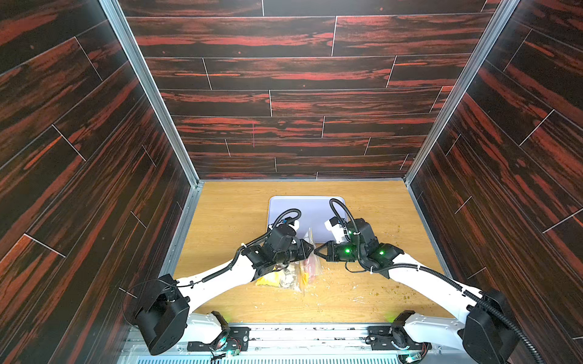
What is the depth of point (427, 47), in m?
0.758
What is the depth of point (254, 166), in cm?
117.2
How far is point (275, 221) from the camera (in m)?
0.616
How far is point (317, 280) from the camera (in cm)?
88.1
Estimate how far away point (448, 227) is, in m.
0.943
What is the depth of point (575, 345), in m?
0.530
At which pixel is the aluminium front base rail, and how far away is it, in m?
(271, 343), 0.758 m
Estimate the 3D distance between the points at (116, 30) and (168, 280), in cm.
80.4
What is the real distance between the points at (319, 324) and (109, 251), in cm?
72.6
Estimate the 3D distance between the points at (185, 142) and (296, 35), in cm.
67.9
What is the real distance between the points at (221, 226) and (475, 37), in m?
1.194
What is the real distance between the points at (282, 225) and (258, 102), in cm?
54.3
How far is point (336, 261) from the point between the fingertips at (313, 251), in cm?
11.7
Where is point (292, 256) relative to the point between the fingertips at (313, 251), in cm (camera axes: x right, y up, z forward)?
-7.7, 0.6, -10.1
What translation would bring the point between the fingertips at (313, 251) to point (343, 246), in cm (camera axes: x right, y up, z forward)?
8.3, 3.7, -9.2
